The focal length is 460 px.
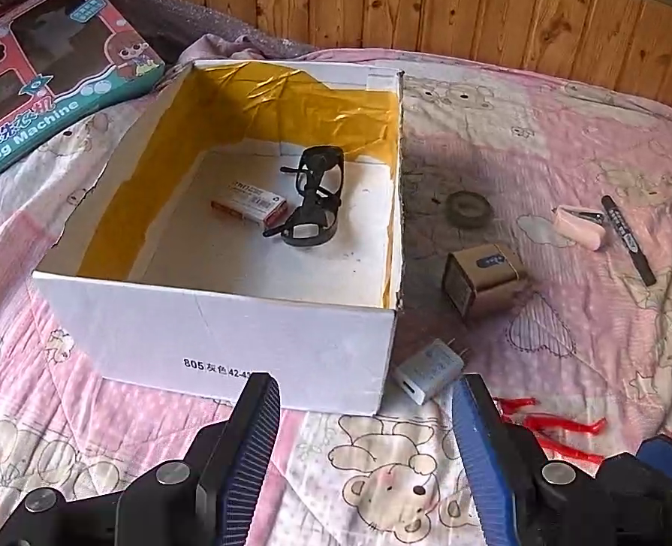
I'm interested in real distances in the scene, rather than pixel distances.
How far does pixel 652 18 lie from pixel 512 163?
427 mm

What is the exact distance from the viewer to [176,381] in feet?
1.030

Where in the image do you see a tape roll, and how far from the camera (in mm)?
(469,208), 460 mm

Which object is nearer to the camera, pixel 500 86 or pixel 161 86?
pixel 161 86

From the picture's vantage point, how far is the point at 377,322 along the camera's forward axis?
0.758 ft

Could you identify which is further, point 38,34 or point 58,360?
point 38,34

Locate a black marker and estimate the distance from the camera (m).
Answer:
[629,239], 0.426 m

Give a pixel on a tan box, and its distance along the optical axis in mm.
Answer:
[483,278], 345 mm

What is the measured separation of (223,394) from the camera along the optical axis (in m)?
0.319

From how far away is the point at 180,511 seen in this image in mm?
71

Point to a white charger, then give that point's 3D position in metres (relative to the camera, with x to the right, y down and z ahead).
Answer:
(427, 372), at (0.065, 0.071, 0.319)

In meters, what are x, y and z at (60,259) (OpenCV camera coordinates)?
(-0.182, -0.008, 0.266)

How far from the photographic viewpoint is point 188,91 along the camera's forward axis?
0.446 metres

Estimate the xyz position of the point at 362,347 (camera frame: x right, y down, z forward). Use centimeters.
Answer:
(1.4, 4.1, 25.0)

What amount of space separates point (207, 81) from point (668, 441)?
1.627 ft

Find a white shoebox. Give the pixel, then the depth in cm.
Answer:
[246,333], 25.2 cm

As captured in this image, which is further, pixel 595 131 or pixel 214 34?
pixel 214 34

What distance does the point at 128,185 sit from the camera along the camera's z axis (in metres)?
0.359

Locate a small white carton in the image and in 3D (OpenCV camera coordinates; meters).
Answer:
(249, 201), at (-0.085, -0.070, 0.444)

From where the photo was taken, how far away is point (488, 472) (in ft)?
0.281

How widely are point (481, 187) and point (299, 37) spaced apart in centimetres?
43.8

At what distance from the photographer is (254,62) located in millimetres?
433

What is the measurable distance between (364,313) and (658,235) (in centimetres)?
42.1
